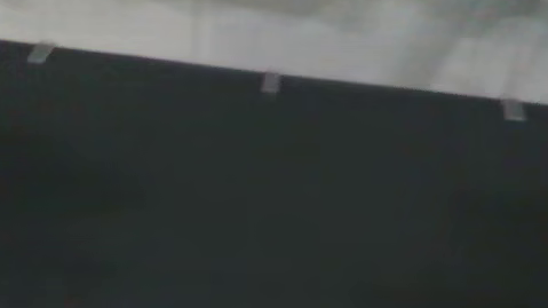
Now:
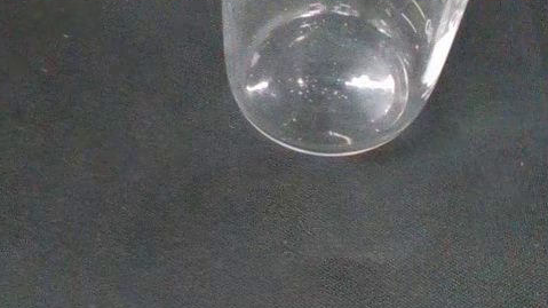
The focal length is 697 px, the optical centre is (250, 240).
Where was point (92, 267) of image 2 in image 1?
out of view
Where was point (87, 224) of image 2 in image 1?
out of view
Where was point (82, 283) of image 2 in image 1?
out of view
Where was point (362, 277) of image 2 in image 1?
out of view
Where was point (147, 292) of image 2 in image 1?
out of view
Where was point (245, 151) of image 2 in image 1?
out of view
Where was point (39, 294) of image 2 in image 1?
out of view
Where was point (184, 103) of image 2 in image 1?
out of view
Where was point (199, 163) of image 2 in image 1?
out of view
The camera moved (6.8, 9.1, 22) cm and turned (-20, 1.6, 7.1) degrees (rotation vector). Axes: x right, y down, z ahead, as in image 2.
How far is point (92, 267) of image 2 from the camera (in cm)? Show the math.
Same point in image 1: out of view, so can't triangulate
Estimated depth ~ 18.5 cm
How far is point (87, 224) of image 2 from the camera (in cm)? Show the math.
Same point in image 1: out of view, so can't triangulate
Estimated depth ~ 19.1 cm
